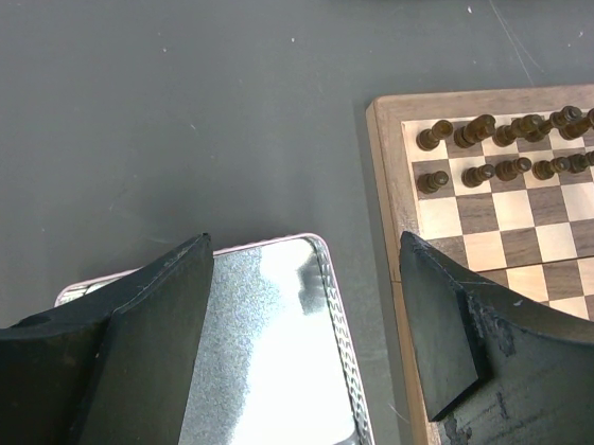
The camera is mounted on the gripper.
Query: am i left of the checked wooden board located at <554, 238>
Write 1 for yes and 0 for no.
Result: 1
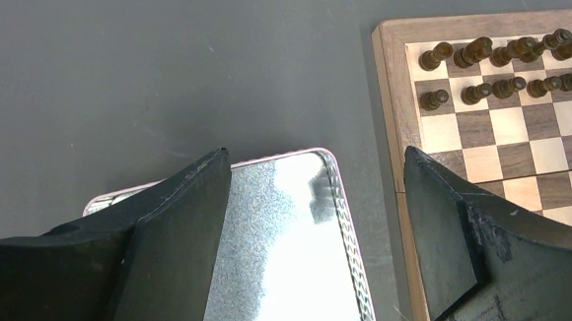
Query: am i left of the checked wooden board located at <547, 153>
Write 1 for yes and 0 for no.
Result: 1
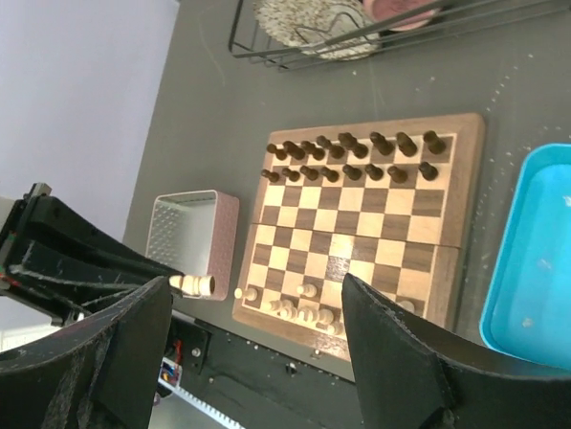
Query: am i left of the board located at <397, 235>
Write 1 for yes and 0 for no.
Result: 1
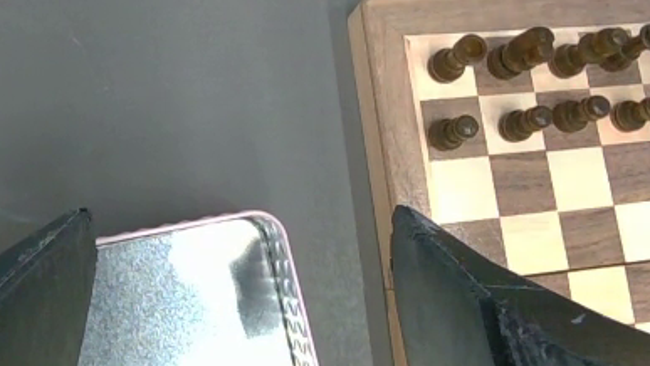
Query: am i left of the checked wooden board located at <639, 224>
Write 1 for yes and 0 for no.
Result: 1
